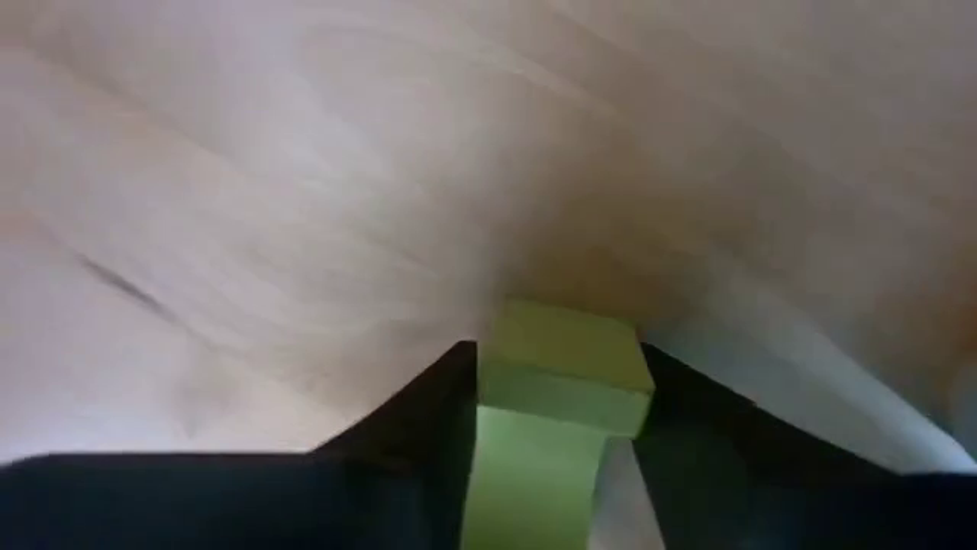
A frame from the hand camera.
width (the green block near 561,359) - 3.2 centimeters
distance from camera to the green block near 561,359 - 9.4 centimeters
